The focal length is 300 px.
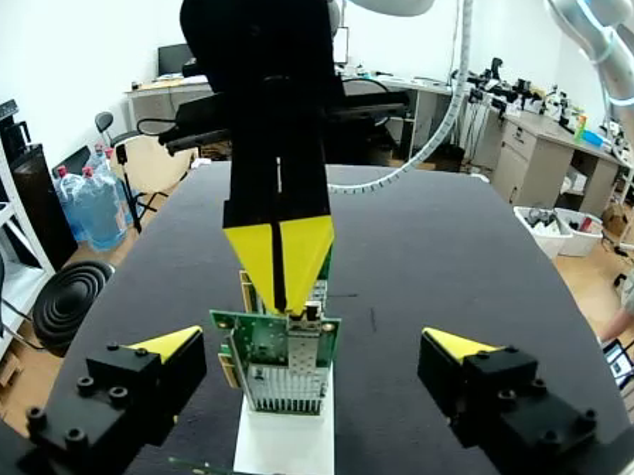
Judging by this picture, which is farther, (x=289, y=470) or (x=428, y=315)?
(x=428, y=315)

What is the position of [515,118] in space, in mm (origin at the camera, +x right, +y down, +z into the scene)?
(1348, -786, 1560)

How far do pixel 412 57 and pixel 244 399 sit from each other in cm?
301.4

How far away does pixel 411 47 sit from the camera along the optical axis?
2.32 metres

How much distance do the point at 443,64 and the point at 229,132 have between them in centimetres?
305.9

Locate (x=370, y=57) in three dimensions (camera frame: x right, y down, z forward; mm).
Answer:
(515, -1706, 2424)

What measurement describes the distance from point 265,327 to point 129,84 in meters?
3.02

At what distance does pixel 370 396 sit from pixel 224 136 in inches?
9.72

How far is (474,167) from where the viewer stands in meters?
2.30

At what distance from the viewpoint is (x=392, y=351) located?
287 mm

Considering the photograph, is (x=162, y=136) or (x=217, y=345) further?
(x=217, y=345)

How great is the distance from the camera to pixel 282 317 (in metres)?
0.14

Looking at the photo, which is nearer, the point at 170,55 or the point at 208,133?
the point at 208,133

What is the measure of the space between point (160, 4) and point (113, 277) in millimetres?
3370

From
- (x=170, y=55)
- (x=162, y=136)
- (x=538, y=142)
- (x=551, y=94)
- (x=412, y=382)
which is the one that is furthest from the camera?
(x=170, y=55)

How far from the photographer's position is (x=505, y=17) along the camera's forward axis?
1.85 meters

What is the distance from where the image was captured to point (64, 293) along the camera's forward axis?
57.8cm

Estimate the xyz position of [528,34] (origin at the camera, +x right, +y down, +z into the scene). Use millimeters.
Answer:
(2144, -1988, 1872)

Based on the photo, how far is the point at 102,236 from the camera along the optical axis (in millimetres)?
1423

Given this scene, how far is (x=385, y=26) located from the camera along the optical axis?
2.23 m

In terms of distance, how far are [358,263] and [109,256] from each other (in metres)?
1.64

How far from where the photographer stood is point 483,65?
7.284 feet

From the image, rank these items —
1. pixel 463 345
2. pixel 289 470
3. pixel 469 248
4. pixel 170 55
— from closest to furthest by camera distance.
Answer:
pixel 463 345, pixel 289 470, pixel 469 248, pixel 170 55
